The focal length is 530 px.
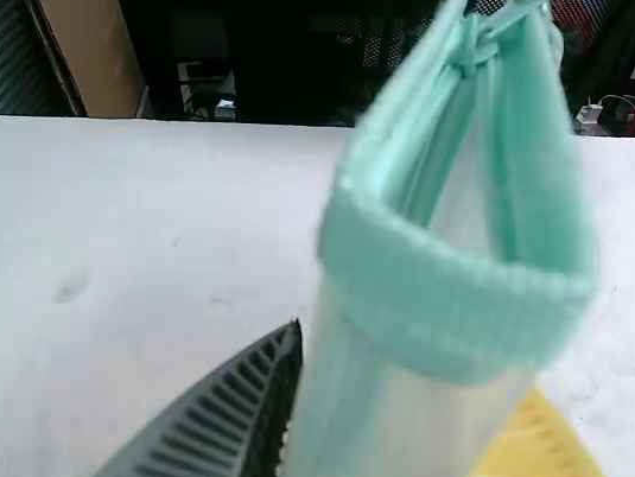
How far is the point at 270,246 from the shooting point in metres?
0.366

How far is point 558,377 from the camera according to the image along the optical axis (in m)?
0.297

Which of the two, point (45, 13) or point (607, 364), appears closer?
point (607, 364)

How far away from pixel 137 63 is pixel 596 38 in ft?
3.529

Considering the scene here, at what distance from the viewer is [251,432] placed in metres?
0.096

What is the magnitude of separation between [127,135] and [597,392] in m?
0.393

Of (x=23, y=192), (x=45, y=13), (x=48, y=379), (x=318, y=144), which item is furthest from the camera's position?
(x=45, y=13)

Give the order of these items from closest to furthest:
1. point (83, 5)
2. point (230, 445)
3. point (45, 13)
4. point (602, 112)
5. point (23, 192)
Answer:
point (230, 445)
point (23, 192)
point (45, 13)
point (83, 5)
point (602, 112)

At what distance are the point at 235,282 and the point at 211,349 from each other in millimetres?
52

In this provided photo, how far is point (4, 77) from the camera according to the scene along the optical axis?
0.831 meters

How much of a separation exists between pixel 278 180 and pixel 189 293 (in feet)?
0.427

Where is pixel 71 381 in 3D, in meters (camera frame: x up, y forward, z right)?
(-0.073, 0.282, -0.126)

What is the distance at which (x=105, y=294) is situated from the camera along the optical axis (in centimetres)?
32.6

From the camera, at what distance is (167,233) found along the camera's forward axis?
371 millimetres

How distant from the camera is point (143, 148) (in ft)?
1.459

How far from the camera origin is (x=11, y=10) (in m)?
0.846

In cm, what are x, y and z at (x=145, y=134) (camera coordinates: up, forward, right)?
(8.8, 46.0, -14.6)

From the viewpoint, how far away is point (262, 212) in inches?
15.47

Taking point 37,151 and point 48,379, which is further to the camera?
point 37,151

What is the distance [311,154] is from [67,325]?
0.232 metres

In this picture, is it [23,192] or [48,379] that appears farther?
[23,192]

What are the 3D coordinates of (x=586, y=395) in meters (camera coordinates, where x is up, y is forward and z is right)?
(-0.085, 0.289, 0.146)

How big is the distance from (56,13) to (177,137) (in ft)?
2.061
